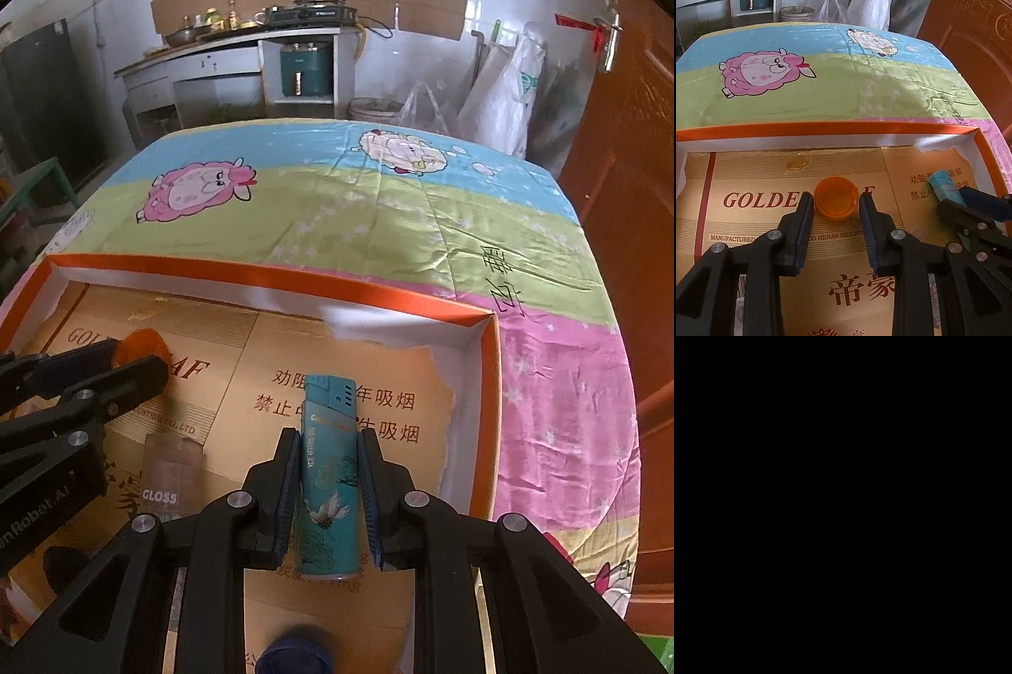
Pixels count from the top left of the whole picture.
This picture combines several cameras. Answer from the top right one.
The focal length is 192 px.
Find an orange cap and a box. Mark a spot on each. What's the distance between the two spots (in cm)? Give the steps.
Orange cap: at (837, 198), depth ≈ 12.6 cm
Box: at (821, 128), depth ≈ 13.7 cm
Offset in the image plane ≈ 4.9 cm
Depth offset = 13.7 − 12.6 = 1.1 cm
Distance = √(offset in the image plane² + depth offset²) = √(4.9² + 1.1²) = 5.0 cm
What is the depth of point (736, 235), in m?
0.11
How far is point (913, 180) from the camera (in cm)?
15.4
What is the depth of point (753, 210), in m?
0.12
